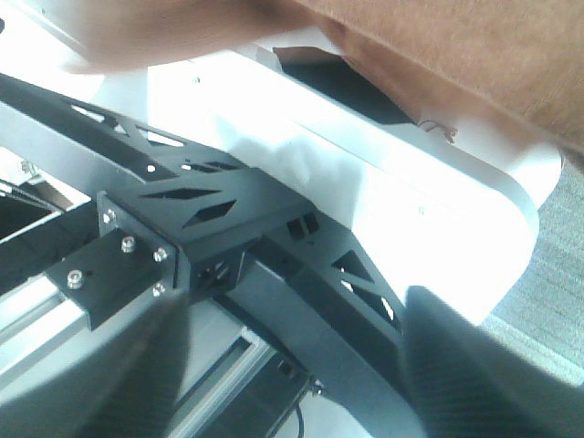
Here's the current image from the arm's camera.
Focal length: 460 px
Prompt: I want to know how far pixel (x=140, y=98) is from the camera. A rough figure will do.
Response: It's roughly 71 centimetres from the lens.

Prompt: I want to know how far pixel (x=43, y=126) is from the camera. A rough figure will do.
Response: It's roughly 48 centimetres from the lens.

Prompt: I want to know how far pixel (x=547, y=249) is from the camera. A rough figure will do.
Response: It's roughly 113 centimetres from the lens.

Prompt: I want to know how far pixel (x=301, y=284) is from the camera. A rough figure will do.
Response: It's roughly 38 centimetres from the lens.

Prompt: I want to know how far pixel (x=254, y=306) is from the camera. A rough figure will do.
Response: It's roughly 41 centimetres from the lens.

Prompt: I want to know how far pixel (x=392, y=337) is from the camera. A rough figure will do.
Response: It's roughly 36 centimetres from the lens.

